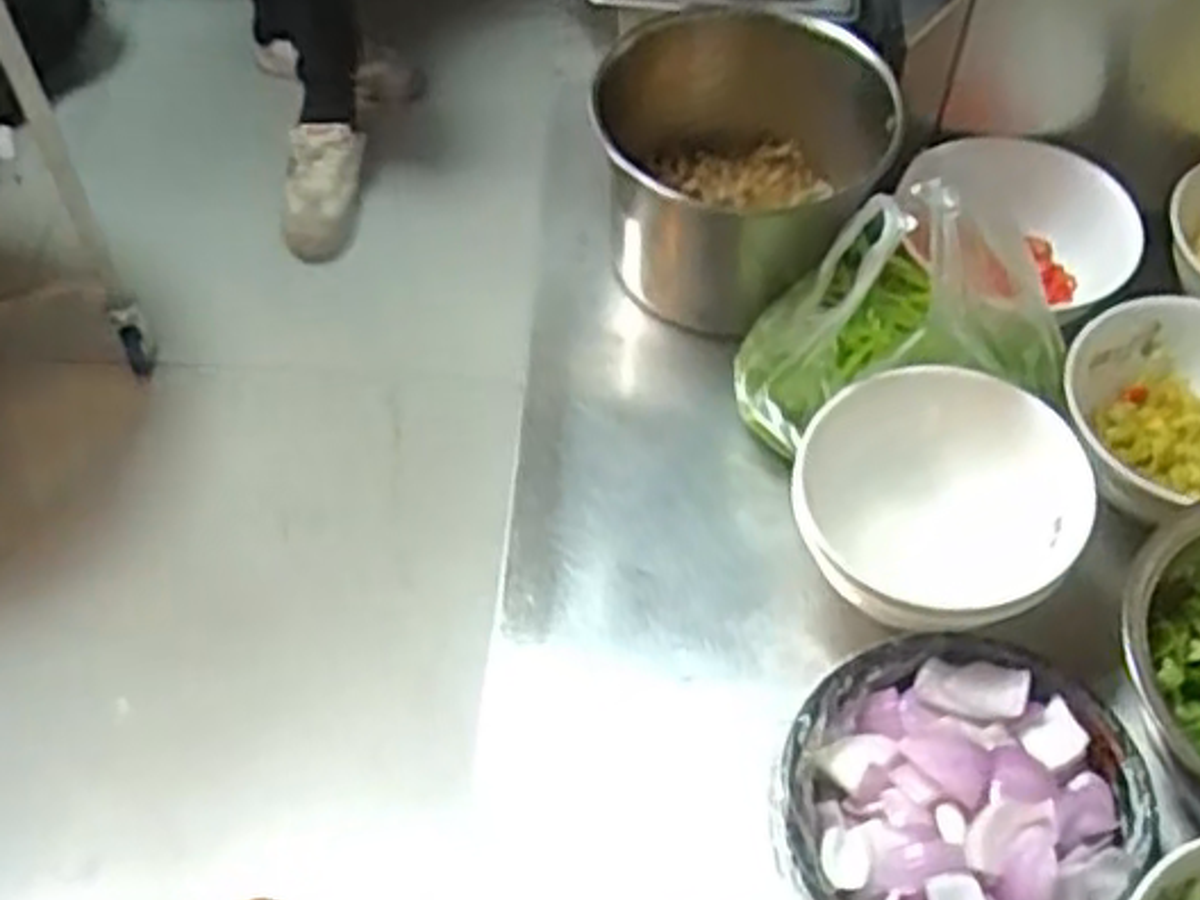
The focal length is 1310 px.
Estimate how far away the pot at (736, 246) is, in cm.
80.9
